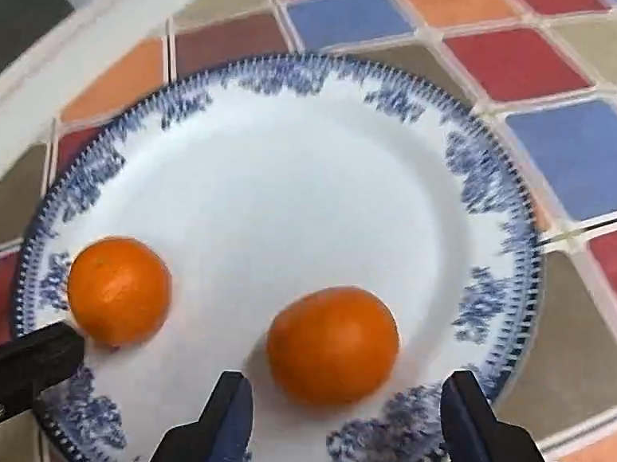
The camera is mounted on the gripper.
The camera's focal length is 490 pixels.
The width of the orange at (x=332, y=345) is 4 centimetres.
Looking at the orange at (x=332, y=345) and the blue-rimmed white plate, what sits nearer the lens is the orange.
